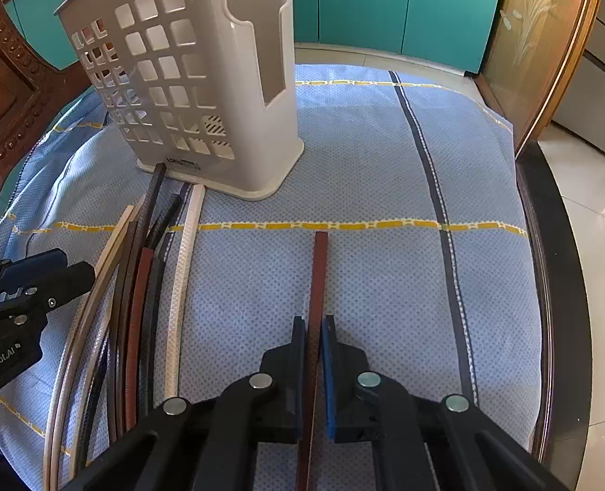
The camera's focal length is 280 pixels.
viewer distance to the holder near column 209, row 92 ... 4.3 inches
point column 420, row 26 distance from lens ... 37.4 inches
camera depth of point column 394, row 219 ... 6.0 inches
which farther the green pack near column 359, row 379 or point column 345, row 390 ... No green pack in this image
